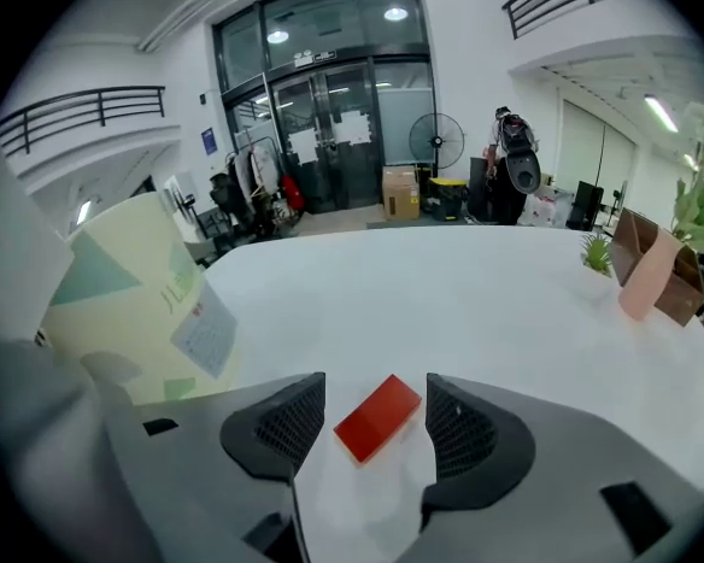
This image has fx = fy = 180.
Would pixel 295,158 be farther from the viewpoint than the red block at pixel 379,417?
Yep.

